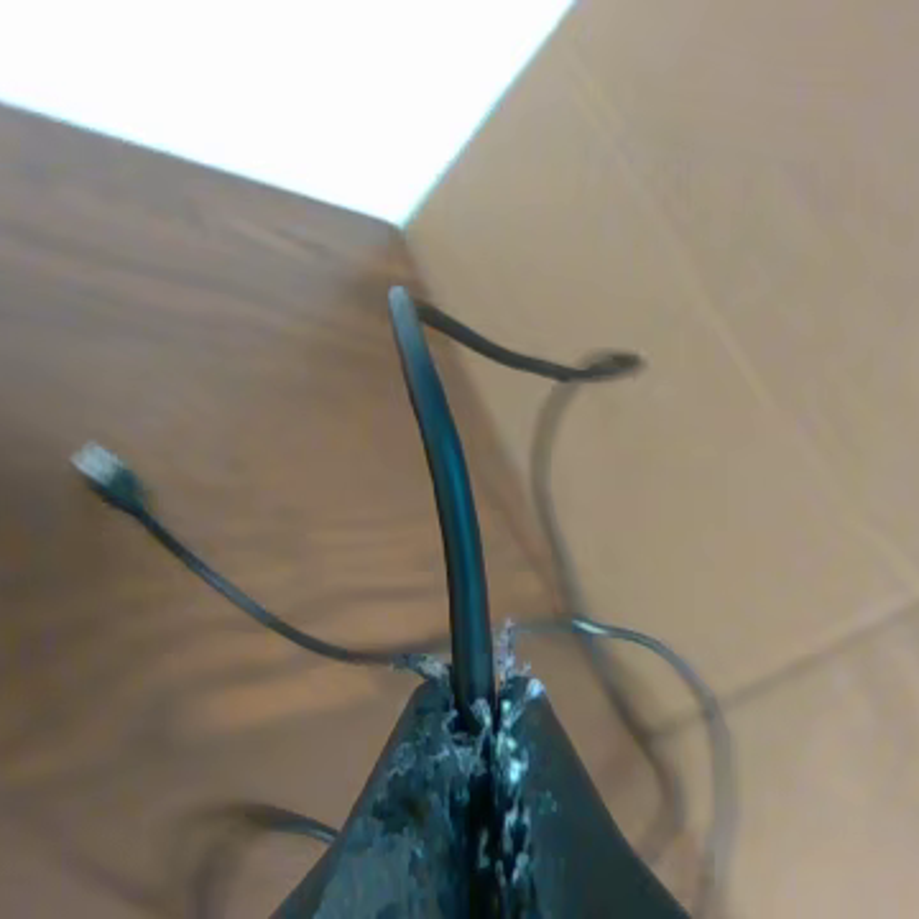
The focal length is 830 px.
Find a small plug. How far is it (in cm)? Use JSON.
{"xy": [108, 476], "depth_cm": 34.6}
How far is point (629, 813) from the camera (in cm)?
43.1
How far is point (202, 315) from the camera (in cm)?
44.2
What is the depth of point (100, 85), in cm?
45.2
